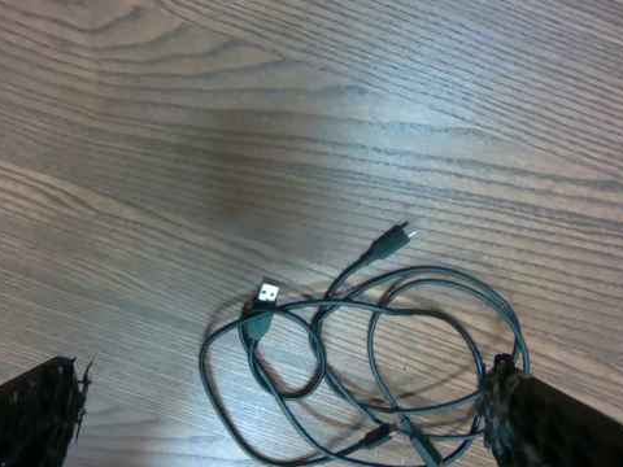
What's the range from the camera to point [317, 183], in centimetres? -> 28.0 centimetres
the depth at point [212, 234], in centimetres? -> 28.7 centimetres
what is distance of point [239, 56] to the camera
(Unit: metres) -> 0.259 metres
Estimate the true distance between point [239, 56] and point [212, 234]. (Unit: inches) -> 4.6 inches
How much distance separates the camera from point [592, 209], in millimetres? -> 288 millimetres
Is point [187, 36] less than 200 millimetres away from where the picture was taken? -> no
